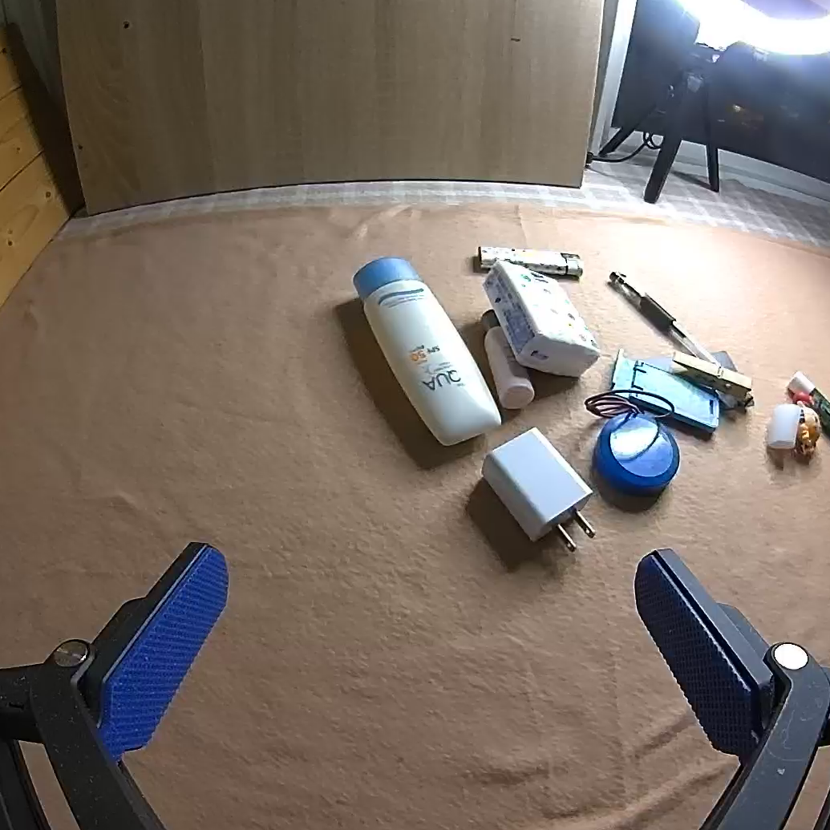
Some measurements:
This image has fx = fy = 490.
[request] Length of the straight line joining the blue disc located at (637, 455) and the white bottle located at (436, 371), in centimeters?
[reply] 12.1 centimeters
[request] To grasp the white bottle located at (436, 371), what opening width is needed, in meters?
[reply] 0.045 meters
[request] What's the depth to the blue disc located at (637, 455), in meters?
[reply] 0.255 meters
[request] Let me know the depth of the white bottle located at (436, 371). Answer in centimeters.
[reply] 27.2 centimeters
